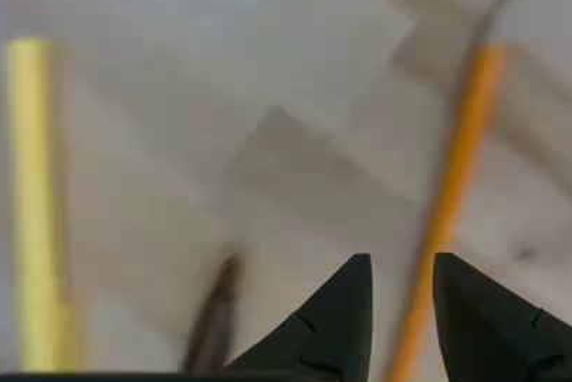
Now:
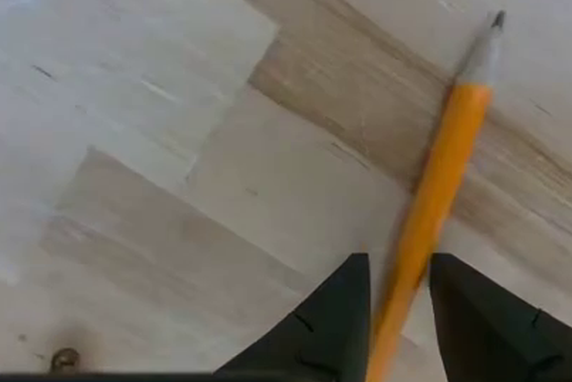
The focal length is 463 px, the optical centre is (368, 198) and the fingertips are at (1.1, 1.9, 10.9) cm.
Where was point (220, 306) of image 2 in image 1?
[345, 230]
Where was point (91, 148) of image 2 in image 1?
[276, 108]
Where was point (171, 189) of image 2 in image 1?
[325, 137]
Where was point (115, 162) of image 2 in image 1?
[290, 118]
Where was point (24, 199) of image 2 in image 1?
[220, 140]
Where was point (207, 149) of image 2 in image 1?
[355, 108]
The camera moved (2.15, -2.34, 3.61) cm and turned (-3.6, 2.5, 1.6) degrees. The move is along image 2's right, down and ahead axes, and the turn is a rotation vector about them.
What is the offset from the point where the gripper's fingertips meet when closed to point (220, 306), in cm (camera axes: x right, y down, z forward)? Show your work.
Same point in image 1: (345, 230)
Lens distortion: small
Corrected for the turn = (345, 230) rotated by (3.6, -2.5, -1.6) degrees = (325, 202)
Disparity in x = 325 - 220 = 105 px
Pixels from centre = 325 - 368 = -43 px
Depth = (focal length · move right - pixels from centre · move ahead) / disparity = (463 · 2.15 - (-43) · 3.61) / 105 = (995.45 - (-155.23)) / 105 = 1150.68 / 105 = 11.0 cm
Right of the camera = (x - centre x) · depth / focal length = (220 - 368) · 11.0 / 463 = -3.5 cm
Down from the camera = (y - centre y) · depth / focal length = (306 - 198) · 11.0 / 463 = 2.6 cm
Offset = (right, down, depth) - fingertips = (-3.5, 2.6, 11.0) - (1.1, 1.9, 10.9) = (-4.6, 0.7, 0.1) cm
Between the fingers? maybe
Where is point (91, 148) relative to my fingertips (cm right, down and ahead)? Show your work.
Same point in image 1: (276, 108)
Lens distortion: small
Corrected for the turn = (276, 108) rotated by (3.6, -2.5, -1.6) degrees = (250, 79)
Disparity in x = 250 - 91 = 159 px
Pixels from centre = 250 - 368 = -118 px
Depth = (focal length · move right - pixels from centre · move ahead) / disparity = (463 · 2.15 - (-118) · 3.61) / 159 = (995.45 - (-425.98)) / 159 = 1421.43 / 159 = 8.9 cm
Right of the camera = (x - centre x) · depth / focal length = (91 - 368) · 8.9 / 463 = -5.3 cm
Down from the camera = (y - centre y) · depth / focal length = (148 - 198) · 8.9 / 463 = -1.0 cm
Offset = (right, down, depth) - fingertips = (-5.3, -1.0, 8.9) - (1.1, 1.9, 10.9) = (-6.4, -2.9, -2.0) cm
Between the fingers? no
